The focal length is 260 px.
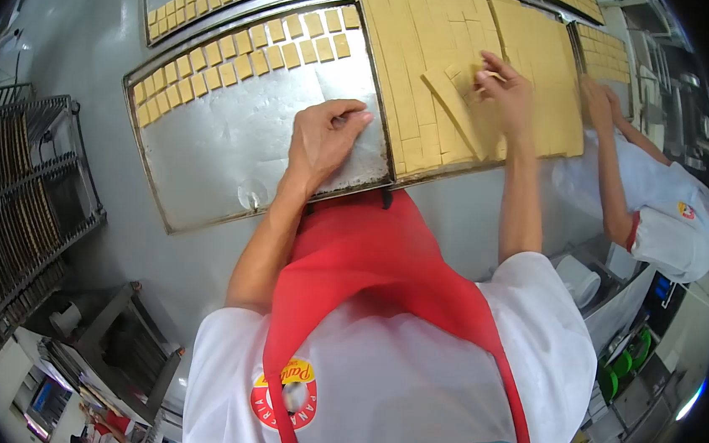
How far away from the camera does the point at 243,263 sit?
0.332 metres

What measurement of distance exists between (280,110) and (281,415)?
39.3 cm

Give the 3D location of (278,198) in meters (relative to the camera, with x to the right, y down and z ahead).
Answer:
(-0.094, -0.029, 0.313)

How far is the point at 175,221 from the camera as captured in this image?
1.318 feet

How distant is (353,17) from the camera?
0.306m

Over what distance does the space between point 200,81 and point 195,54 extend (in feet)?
0.173

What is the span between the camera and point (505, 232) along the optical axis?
408 mm

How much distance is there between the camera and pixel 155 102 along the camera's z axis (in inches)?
12.37

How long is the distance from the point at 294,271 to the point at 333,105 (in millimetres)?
209

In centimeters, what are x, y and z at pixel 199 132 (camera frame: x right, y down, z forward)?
(-25.4, -15.0, 35.5)

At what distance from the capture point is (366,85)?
0.366 metres

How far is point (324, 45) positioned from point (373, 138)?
0.558 feet

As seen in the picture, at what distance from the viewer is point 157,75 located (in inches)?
11.64

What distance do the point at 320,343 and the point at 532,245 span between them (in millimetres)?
374

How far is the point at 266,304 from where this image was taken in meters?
0.318

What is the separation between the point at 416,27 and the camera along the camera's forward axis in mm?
378

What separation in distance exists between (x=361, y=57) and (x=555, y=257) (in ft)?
7.304

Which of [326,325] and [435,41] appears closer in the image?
[326,325]

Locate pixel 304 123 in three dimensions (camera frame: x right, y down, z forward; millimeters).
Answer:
(-58, -117, 289)
